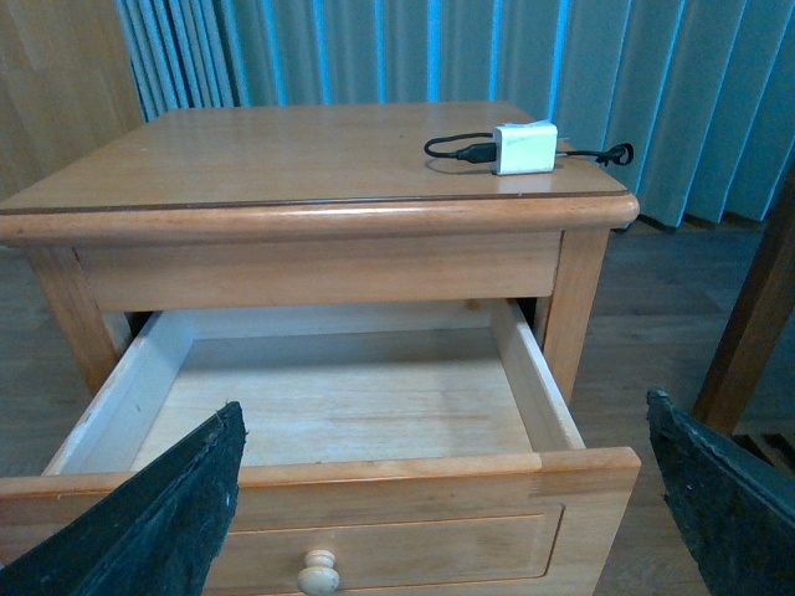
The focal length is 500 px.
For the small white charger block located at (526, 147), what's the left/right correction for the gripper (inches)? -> 3.7 inches to the right
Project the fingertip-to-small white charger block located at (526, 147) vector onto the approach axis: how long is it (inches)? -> about 13.3 inches
